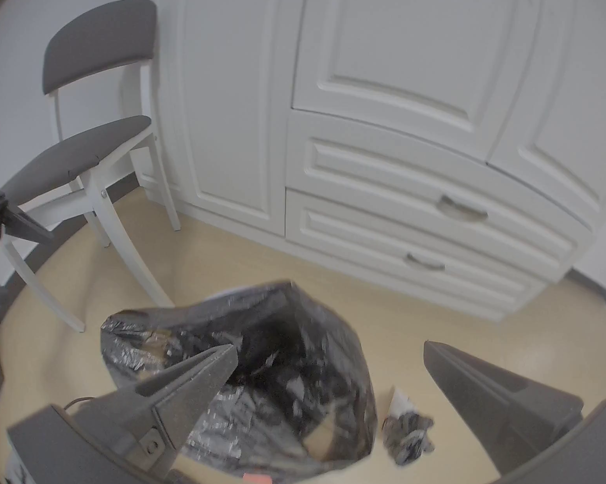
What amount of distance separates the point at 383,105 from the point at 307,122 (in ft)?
0.487

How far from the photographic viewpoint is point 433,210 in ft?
1.218

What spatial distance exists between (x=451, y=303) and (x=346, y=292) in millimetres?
349

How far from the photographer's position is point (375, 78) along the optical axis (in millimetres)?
279

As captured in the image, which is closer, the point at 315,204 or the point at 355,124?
the point at 355,124

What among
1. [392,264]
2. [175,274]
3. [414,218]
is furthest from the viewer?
[175,274]

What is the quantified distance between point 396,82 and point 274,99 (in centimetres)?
24.1

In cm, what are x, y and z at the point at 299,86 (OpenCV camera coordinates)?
(-1.4, -30.2, 33.9)

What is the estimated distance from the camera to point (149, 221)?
0.768m

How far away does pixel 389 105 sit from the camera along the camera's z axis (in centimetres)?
29.7

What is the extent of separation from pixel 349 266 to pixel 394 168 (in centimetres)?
33.5

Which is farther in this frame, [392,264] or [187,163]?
[187,163]

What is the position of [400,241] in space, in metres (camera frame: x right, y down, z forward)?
(0.240, -0.003, 0.465)

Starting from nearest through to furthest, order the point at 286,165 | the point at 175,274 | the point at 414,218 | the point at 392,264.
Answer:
the point at 414,218
the point at 286,165
the point at 392,264
the point at 175,274

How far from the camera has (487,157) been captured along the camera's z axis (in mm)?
266

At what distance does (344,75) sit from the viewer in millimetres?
296

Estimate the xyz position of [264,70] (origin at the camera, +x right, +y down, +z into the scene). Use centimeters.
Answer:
(-8.7, -34.9, 33.9)

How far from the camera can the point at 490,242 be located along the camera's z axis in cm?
34.2

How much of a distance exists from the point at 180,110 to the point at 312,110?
40.5 centimetres

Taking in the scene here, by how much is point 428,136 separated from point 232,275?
61.5 cm

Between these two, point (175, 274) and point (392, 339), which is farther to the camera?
point (175, 274)

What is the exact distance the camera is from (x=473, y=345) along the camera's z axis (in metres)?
0.444

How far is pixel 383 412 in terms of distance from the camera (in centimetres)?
34.5
